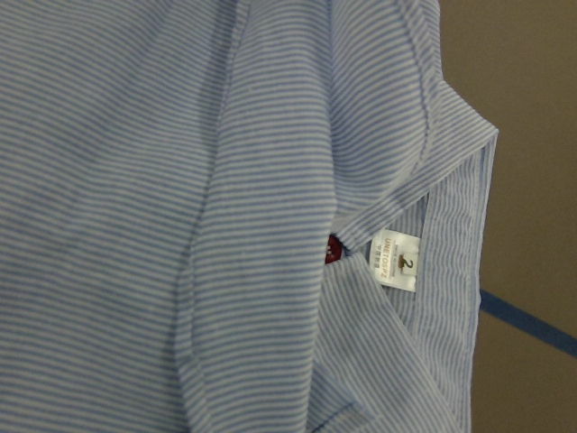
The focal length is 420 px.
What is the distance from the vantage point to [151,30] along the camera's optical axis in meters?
0.17

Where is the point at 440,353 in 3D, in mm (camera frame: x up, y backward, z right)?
(-62, -188, 68)

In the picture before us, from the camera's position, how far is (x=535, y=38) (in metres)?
0.25

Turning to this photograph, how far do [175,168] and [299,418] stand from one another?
0.326 ft

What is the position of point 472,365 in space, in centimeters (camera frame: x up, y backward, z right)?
(-7.1, -19.7, 8.7)

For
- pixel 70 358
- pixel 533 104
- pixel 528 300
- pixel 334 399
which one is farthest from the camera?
pixel 533 104

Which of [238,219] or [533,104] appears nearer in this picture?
[238,219]

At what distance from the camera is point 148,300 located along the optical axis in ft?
0.46

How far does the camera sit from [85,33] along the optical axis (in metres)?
0.16

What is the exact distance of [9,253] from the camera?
0.452 ft

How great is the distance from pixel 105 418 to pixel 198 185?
3.31 inches

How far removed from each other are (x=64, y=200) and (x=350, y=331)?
0.12 m

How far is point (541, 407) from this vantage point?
207 millimetres

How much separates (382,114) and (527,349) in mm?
149

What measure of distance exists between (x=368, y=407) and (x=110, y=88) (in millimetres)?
161

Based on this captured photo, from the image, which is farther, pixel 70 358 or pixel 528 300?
pixel 528 300

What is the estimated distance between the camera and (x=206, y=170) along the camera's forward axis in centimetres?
15.3

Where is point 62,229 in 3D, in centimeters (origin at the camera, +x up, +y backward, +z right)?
(-0.5, -14.2, -7.7)

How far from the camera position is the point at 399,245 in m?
0.19

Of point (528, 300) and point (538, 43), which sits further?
point (538, 43)

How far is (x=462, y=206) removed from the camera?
0.654 ft

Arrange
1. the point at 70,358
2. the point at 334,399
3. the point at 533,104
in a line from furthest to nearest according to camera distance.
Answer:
1. the point at 533,104
2. the point at 334,399
3. the point at 70,358

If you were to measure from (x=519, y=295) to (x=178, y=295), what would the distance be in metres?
0.17
